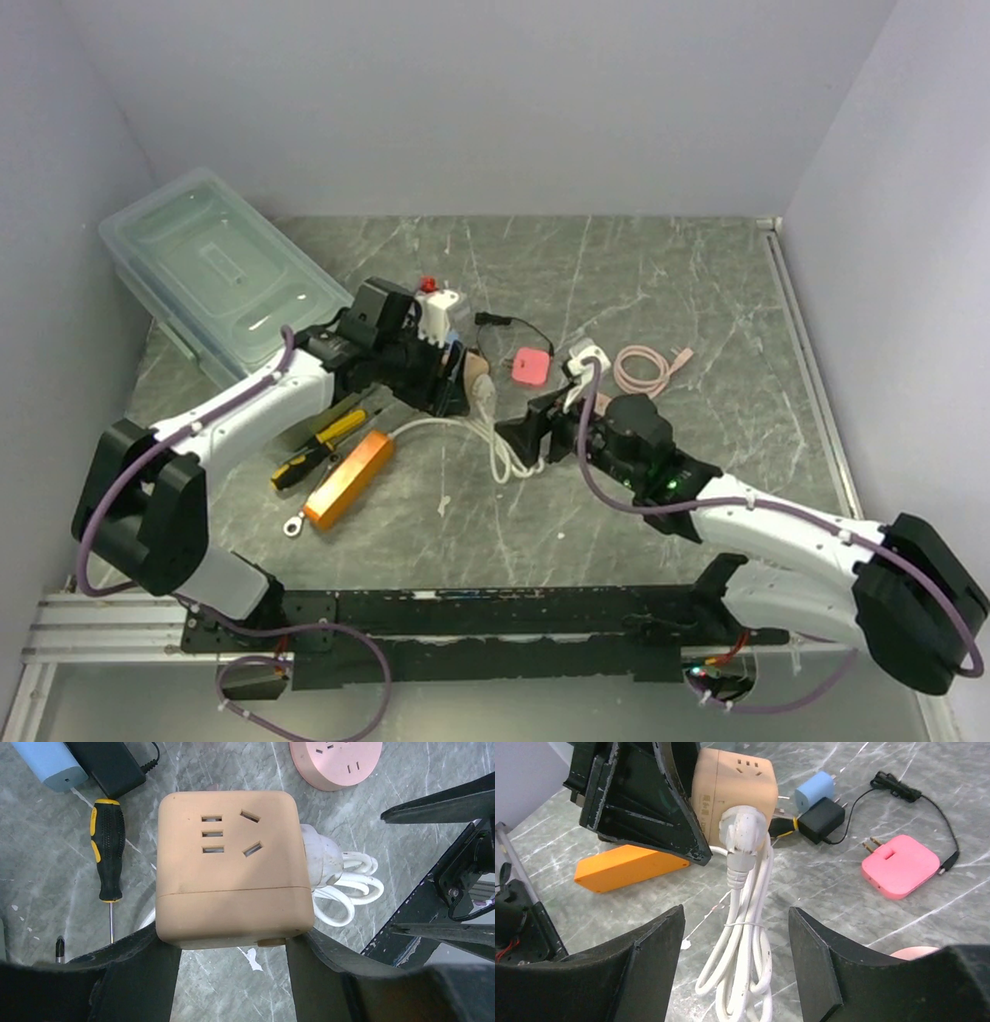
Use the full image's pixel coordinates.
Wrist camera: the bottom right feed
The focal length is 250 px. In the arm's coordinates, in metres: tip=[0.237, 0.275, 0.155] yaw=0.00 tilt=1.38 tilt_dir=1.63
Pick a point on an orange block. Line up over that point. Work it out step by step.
Orange block: at (627, 865)
Spot straight below the gripper: (757, 934)
Offset right in the picture ~ -0.188 m
Offset up in the picture ~ 0.123 m
Picture right, in the arm's axes = (cos(yaw), sin(yaw)) = (cos(0.00), sin(0.00)) = (1.000, 0.000)
Picture up, in the arm's axes = (-sin(yaw), cos(yaw)) = (0.000, 1.000)
Move = offset right * picture right + offset up * picture up = -0.188 * (1.000, 0.000) + 0.123 * (0.000, 1.000) = (-0.188, 0.123) m
Goal = tip + move = (0.237, 0.275) + (-0.188, 0.123) = (0.049, 0.398) m
Length of the move = sqrt((-0.188)**2 + 0.123**2) = 0.225 m
Lined up to begin with (within 0.02 m)? 0.225 >= 0.02, so no
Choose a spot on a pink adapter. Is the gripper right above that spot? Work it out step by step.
Pink adapter: at (900, 865)
Spot straight below the gripper: (757, 934)
Offset right in the picture ~ 0.137 m
Offset up in the picture ~ 0.087 m
Picture right, in the arm's axes = (cos(yaw), sin(yaw)) = (cos(0.00), sin(0.00)) = (1.000, 0.000)
Picture up, in the arm's axes = (-sin(yaw), cos(yaw)) = (0.000, 1.000)
Move = offset right * picture right + offset up * picture up = 0.137 * (1.000, 0.000) + 0.087 * (0.000, 1.000) = (0.137, 0.087) m
Goal = tip + move = (0.237, 0.275) + (0.137, 0.087) = (0.374, 0.362) m
Length of the move = sqrt(0.137**2 + 0.087**2) = 0.162 m
Lined up (within 0.02 m)? 0.162 >= 0.02, so no
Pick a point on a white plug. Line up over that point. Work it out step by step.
White plug: at (742, 829)
Spot straight below the gripper: (757, 934)
Offset right in the picture ~ 0.007 m, ignoring height (the point only appears left of the landing spot because of the viewpoint)
Offset up in the picture ~ 0.050 m
Picture right, in the arm's axes = (cos(yaw), sin(yaw)) = (cos(0.00), sin(0.00)) = (1.000, 0.000)
Picture up, in the arm's axes = (-sin(yaw), cos(yaw)) = (0.000, 1.000)
Move = offset right * picture right + offset up * picture up = 0.007 * (1.000, 0.000) + 0.050 * (0.000, 1.000) = (0.007, 0.050) m
Goal = tip + move = (0.237, 0.275) + (0.007, 0.050) = (0.244, 0.325) m
Length of the move = sqrt(0.007**2 + 0.050**2) = 0.050 m
Lined up to begin with (within 0.02 m)? 0.050 >= 0.02, so no
